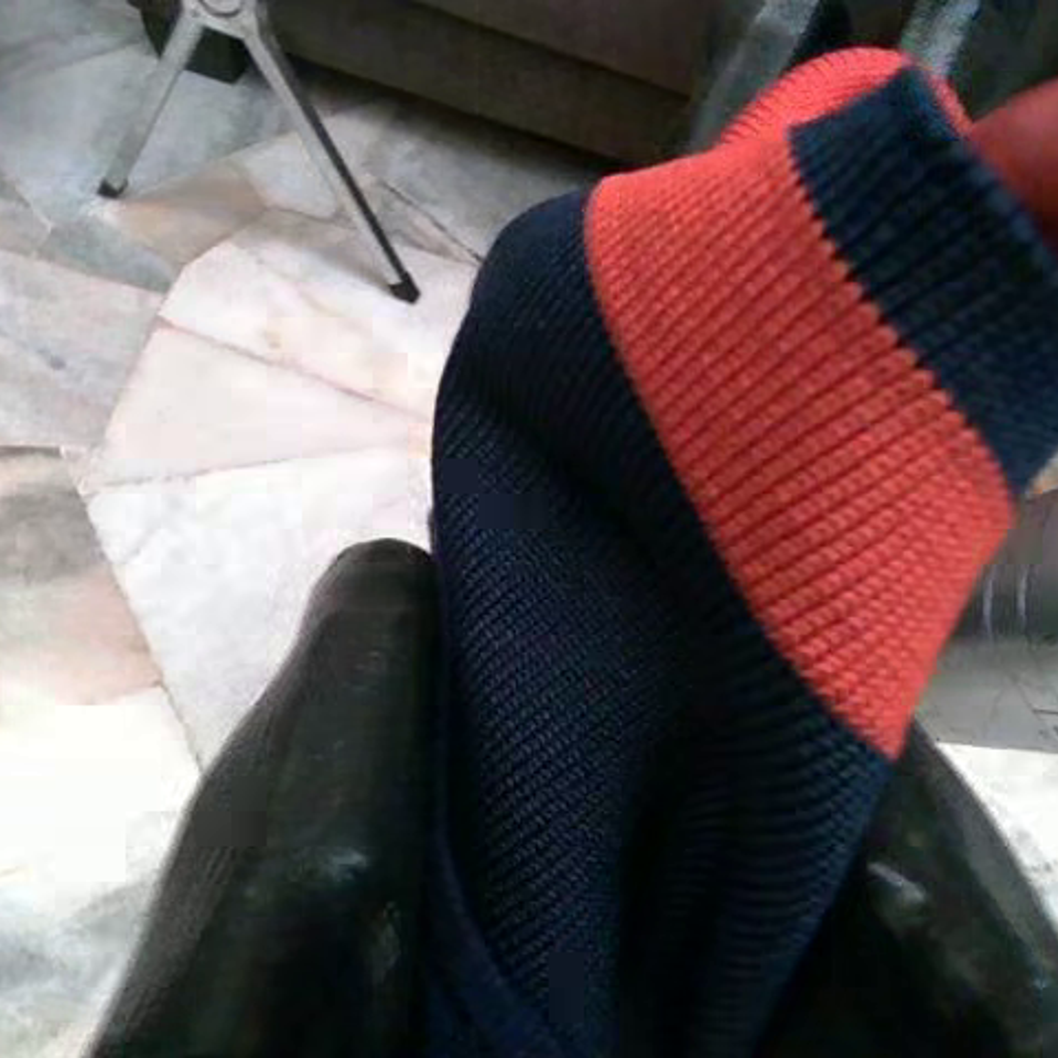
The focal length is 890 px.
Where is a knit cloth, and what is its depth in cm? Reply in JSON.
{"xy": [765, 375], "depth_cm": 5.6}
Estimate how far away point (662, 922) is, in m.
0.063
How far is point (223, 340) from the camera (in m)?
1.023
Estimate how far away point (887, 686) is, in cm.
5.6
